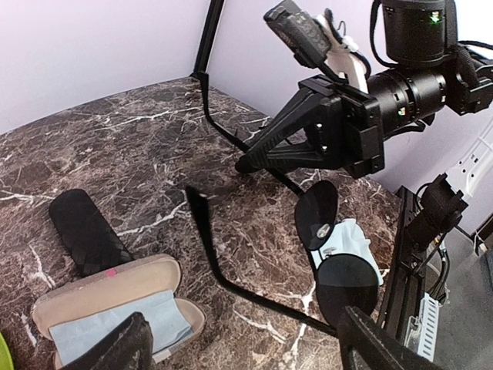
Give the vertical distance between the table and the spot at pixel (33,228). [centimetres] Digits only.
0.0
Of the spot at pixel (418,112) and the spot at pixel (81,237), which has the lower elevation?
spot at pixel (81,237)
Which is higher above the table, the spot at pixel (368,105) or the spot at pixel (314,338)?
spot at pixel (368,105)
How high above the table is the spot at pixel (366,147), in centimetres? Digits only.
21.6
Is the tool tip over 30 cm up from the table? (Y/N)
N
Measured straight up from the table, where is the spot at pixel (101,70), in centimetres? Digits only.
5.9
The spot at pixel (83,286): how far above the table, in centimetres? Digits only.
6.8
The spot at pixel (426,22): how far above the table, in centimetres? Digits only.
32.5
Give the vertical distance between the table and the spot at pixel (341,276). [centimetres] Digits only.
14.9
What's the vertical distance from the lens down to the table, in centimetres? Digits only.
28.4
